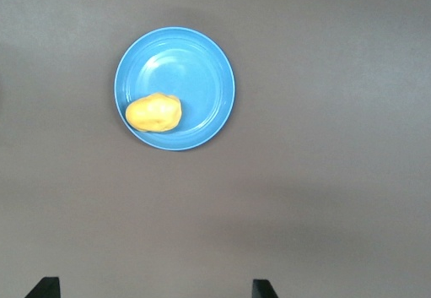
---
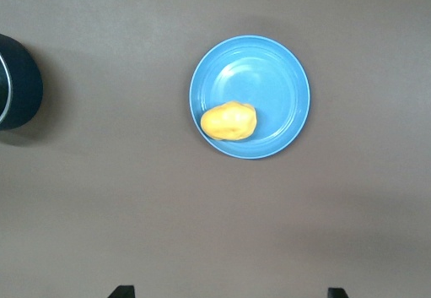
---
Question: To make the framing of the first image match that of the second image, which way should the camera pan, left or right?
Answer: left

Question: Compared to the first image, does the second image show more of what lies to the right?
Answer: no

